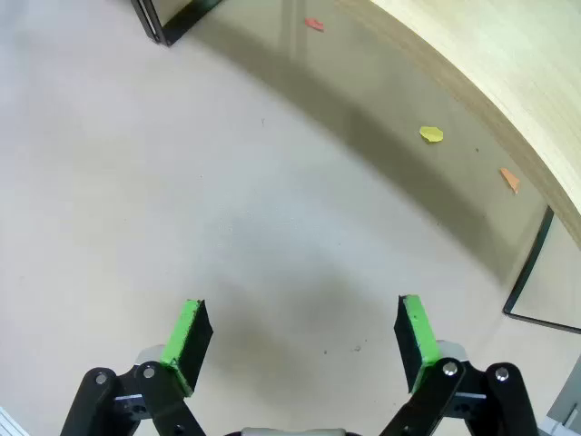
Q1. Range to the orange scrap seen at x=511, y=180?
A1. It's about 26.8 centimeters away.

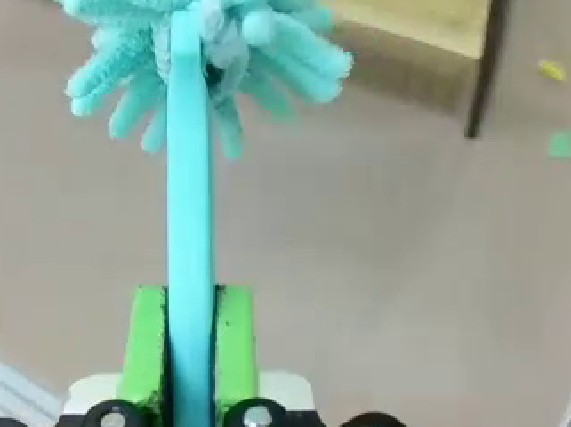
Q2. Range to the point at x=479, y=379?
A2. It's about 55.7 centimeters away.

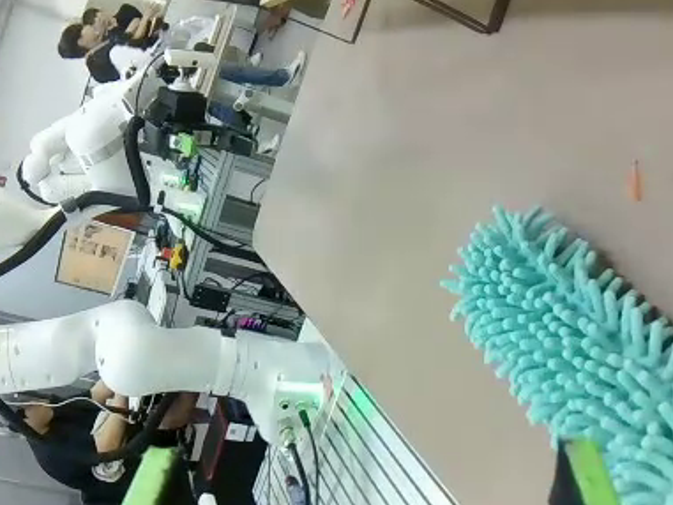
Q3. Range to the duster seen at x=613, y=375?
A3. It's about 34.8 centimeters away.

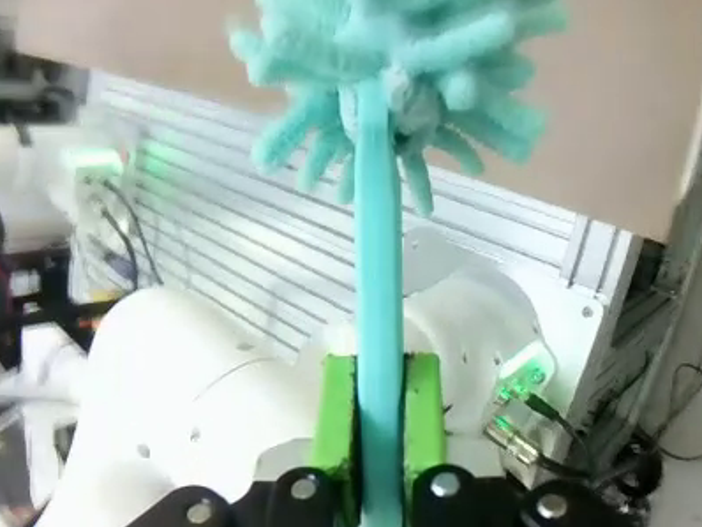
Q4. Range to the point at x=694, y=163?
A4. It's about 39.5 centimeters away.

